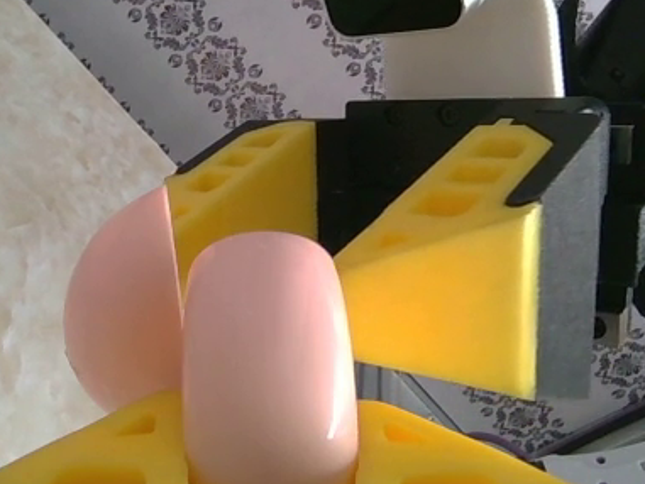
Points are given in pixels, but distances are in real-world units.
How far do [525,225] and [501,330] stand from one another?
1.8 cm

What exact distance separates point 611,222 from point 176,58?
558 mm

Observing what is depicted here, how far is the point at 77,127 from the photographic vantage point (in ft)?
1.715

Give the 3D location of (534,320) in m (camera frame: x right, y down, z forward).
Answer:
(0.035, 0.013, 0.115)

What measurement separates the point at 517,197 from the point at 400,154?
2.81 inches

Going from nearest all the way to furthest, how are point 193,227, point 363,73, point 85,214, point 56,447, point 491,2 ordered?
point 56,447
point 193,227
point 491,2
point 85,214
point 363,73

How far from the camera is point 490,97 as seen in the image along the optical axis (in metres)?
0.182

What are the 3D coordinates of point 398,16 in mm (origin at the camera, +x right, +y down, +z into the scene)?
(20, -60, 174)

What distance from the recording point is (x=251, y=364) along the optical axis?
7.2 cm

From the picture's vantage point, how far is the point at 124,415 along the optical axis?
0.082 m

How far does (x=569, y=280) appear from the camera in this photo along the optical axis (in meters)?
0.126

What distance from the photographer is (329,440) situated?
7.2 centimetres

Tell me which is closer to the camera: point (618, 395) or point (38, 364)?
point (38, 364)

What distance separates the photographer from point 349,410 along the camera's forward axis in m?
0.075

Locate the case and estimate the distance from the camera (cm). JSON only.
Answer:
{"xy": [256, 408], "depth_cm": 7.1}

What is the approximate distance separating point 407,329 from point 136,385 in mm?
44

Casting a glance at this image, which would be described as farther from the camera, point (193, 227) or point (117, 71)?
point (117, 71)

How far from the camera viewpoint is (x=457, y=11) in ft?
0.541
